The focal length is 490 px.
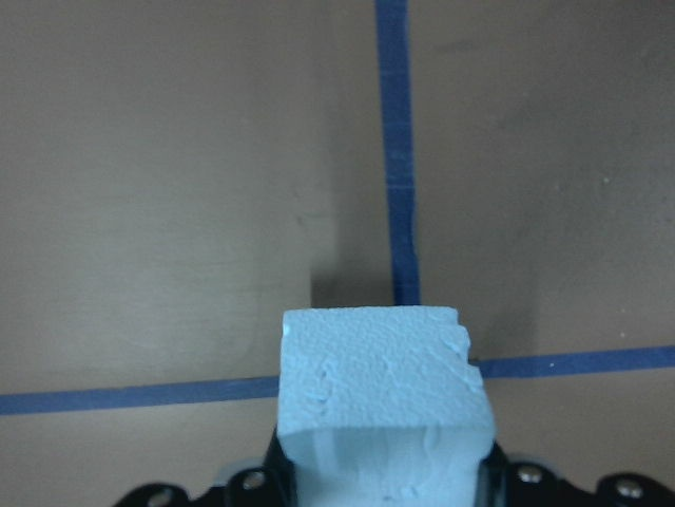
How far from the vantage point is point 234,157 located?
0.541 feet

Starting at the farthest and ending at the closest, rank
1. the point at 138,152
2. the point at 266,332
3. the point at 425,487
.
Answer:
1. the point at 266,332
2. the point at 138,152
3. the point at 425,487

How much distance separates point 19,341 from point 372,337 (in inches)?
5.57

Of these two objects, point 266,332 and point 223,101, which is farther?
point 266,332

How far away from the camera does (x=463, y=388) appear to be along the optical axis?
126 mm

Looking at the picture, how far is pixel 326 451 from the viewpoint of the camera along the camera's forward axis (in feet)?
0.386

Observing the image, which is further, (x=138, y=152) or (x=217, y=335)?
(x=217, y=335)

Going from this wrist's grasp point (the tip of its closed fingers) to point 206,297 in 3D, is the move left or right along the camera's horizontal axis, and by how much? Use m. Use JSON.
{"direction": "left", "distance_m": 0.062}

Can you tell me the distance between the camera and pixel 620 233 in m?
0.175

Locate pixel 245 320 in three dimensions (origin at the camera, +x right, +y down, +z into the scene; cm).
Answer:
(-3.8, 2.7, 18.6)

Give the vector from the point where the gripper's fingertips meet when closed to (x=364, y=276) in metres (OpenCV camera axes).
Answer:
(-0.003, -0.050, 0.020)

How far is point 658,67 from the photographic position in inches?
6.12

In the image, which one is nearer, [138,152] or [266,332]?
[138,152]

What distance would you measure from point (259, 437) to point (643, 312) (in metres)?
0.160

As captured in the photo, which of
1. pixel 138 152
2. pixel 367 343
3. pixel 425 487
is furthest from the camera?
pixel 138 152

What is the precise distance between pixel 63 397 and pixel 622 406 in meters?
0.228

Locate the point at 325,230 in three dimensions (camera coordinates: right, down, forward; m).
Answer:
(-0.007, -0.007, 0.174)

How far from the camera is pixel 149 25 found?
151 mm

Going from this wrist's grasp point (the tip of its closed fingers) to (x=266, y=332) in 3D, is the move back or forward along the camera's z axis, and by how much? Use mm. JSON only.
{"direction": "forward", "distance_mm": 28}

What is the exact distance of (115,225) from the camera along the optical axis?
0.173 meters

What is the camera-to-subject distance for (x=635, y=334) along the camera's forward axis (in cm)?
18.9

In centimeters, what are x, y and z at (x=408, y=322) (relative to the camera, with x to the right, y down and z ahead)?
(2.0, 2.3, 15.4)

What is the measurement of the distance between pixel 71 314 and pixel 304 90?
121 mm

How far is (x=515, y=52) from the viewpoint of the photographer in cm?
15.4

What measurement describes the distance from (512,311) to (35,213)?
177mm

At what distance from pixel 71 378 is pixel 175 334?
0.049 meters

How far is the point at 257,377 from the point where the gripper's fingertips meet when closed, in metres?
0.058
